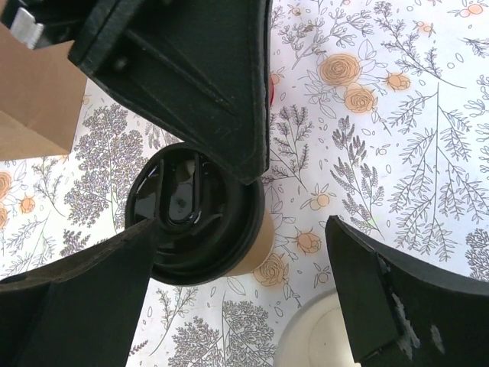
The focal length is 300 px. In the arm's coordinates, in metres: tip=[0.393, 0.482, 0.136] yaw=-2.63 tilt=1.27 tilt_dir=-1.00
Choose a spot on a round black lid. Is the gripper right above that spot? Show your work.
Round black lid: pixel (183, 222)
Where the gripper would land: (245, 229)
Error right in the image ≈ -0.029 m
Error up in the image ≈ 0.003 m
Image right, in the arm's axes = (cos(yaw), sin(yaw)) = (cos(-2.63), sin(-2.63)) = (-0.872, -0.490)
Image up, in the arm's axes = (-sin(yaw), cos(yaw)) = (0.490, -0.872)
Move = error right * image right + error up * image up = -0.029 * (-0.872, -0.490) + 0.003 * (0.490, -0.872) = (0.027, 0.012) m
New position = tip + move = (0.393, 0.482) + (0.027, 0.012) = (0.420, 0.494) m
Length of the move = sqrt(0.027^2 + 0.012^2) = 0.030 m
Lined up (within 0.02 m)? 0.030 >= 0.02, so no
